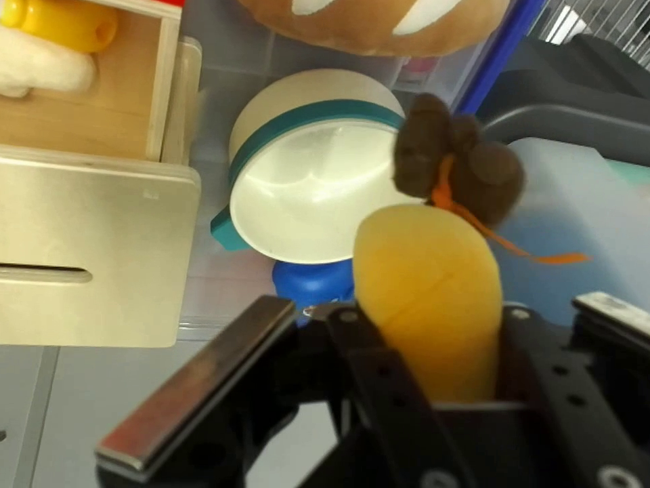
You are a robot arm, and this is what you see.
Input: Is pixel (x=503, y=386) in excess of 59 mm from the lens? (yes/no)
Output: Yes.
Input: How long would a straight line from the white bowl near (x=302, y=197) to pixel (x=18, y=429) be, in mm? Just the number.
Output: 1107
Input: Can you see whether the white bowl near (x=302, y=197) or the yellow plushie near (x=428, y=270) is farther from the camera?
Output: white bowl
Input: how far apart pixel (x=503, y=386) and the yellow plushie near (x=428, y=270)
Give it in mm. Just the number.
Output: 34
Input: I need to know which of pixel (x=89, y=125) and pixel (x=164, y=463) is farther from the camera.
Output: pixel (x=89, y=125)
